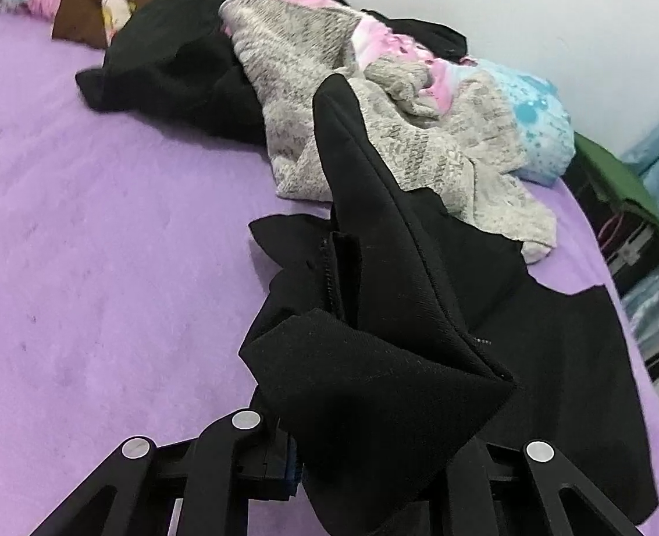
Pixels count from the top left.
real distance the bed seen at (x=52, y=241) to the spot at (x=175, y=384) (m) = 0.196
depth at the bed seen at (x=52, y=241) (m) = 0.278
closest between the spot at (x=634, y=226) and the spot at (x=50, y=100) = spot at (x=50, y=100)
